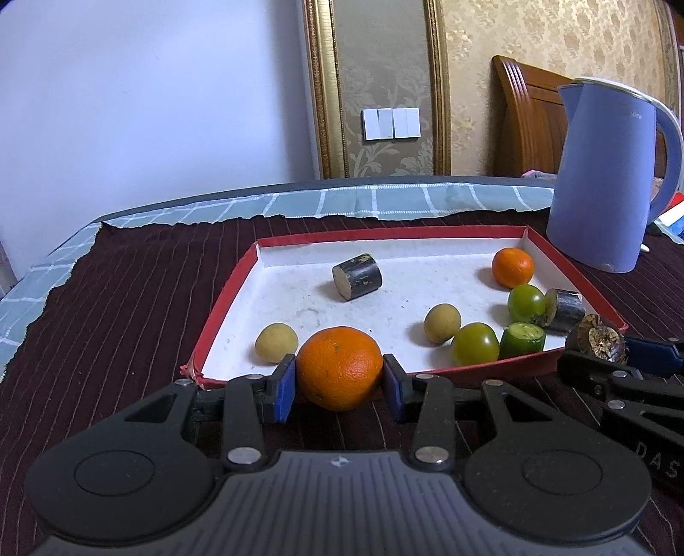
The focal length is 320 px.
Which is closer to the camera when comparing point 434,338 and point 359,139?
point 434,338

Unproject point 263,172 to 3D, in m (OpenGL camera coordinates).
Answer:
(-0.227, 0.332, -0.893)

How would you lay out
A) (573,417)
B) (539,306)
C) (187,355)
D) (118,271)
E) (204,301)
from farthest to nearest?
1. (118,271)
2. (204,301)
3. (187,355)
4. (539,306)
5. (573,417)

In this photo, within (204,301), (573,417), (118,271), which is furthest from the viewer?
(118,271)

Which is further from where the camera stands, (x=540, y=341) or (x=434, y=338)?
(x=434, y=338)

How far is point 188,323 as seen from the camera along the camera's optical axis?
281 millimetres

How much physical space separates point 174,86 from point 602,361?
1025 millimetres

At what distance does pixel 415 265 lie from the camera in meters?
0.327

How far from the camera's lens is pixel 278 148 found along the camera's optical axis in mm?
865

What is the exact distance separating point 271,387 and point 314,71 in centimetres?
81.6

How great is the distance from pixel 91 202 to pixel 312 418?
103.7 cm

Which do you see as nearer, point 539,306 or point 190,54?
point 539,306

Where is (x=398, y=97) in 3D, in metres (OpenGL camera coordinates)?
(0.165, 0.524, -0.781)

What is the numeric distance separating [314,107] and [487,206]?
0.526m

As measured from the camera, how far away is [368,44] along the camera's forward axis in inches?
27.00

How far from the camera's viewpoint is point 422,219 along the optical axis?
1.369 feet

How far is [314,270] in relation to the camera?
13.12 inches

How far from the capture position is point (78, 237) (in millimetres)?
572

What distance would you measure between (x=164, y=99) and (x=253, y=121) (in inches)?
11.10

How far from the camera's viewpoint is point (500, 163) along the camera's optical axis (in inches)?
38.38

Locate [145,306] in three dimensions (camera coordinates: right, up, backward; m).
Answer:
(-0.215, -0.023, -0.311)

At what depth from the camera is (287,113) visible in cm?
81.7

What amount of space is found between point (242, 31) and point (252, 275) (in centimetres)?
79.7
